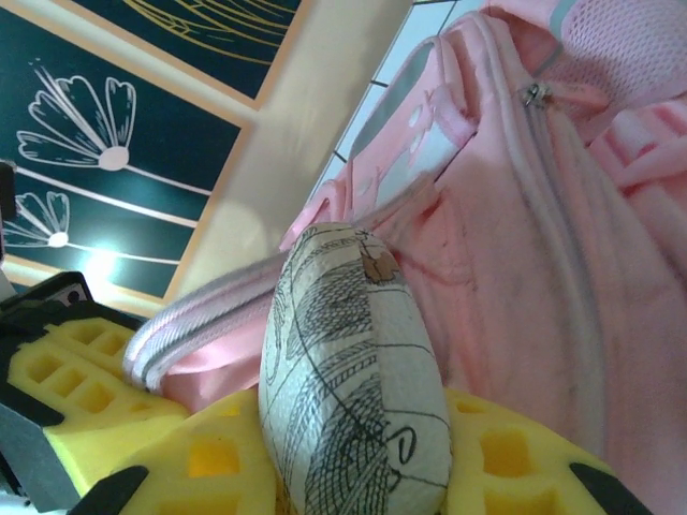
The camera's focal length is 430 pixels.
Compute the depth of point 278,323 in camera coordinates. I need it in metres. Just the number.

0.08

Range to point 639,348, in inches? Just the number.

5

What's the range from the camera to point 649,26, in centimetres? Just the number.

16

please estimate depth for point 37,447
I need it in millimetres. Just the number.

128

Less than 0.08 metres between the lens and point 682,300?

No.

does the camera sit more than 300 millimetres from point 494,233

No.

